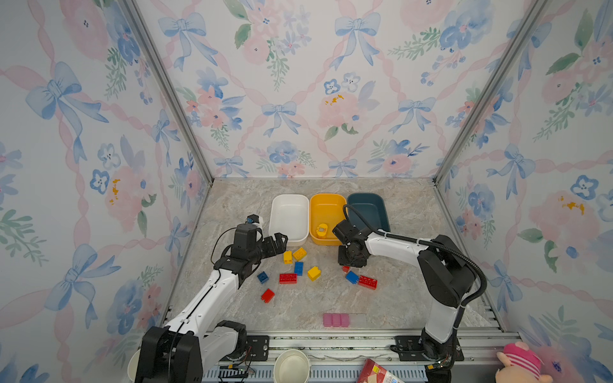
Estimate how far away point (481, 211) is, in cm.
96.0
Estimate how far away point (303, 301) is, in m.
0.850
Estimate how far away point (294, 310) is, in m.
0.832
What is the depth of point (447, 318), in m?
0.566
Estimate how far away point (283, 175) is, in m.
1.255
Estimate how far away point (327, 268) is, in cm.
92.9
